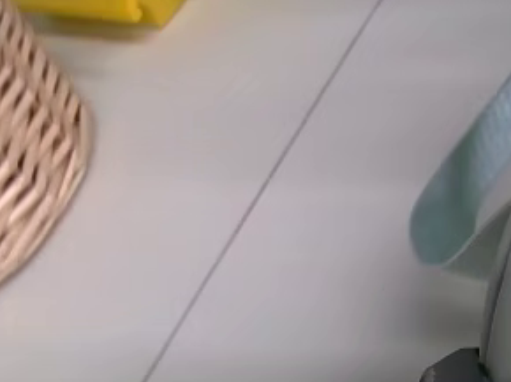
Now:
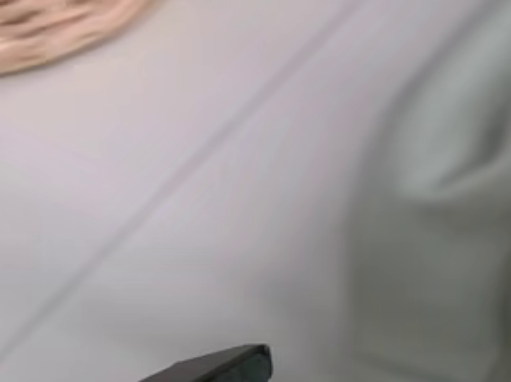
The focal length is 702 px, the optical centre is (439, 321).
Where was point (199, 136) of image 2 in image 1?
[133, 368]
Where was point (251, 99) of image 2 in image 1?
[182, 310]
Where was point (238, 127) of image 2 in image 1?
[174, 347]
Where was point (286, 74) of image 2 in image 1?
[216, 272]
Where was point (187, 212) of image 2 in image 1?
out of view
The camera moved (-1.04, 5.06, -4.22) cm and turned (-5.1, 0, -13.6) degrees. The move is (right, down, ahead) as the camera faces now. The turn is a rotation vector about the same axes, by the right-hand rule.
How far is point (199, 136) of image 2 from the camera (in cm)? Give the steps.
Same point in image 1: (133, 368)
Lens distortion: small
Without the rotation = (133, 368) rotated by (5.1, 0, 13.6) degrees = (137, 233)
Shift in y = 233 - 136 = 97 px
Pixels from centre = 233 - 321 = -88 px
Depth = (focal length · move down - pixels from centre · move ahead) / shift = (702 · 5.06 - (-88) · (-4.22)) / 97 = (3552.12 - 371.36) / 97 = 3180.76 / 97 = 32.8 cm
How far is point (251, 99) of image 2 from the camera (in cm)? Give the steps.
Same point in image 1: (182, 310)
Lens distortion: small
Without the rotation = (182, 310) rotated by (5.1, 0, 13.6) degrees = (197, 187)
Shift in y = 187 - 99 = 88 px
Pixels from centre = 187 - 321 = -134 px
Depth = (focal length · move down - pixels from centre · move ahead) / shift = (702 · 5.06 - (-134) · (-4.22)) / 88 = (3552.12 - 565.48) / 88 = 2986.64 / 88 = 33.9 cm
